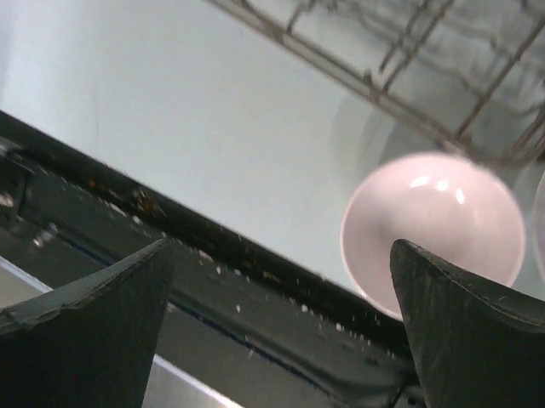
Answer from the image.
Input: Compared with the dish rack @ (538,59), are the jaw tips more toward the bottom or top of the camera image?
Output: bottom
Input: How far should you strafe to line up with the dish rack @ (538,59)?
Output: right: 6.7 inches
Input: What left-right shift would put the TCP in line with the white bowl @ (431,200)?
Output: right: 4.4 inches
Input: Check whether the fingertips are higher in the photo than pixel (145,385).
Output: yes
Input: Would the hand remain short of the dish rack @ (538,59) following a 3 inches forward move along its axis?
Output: yes
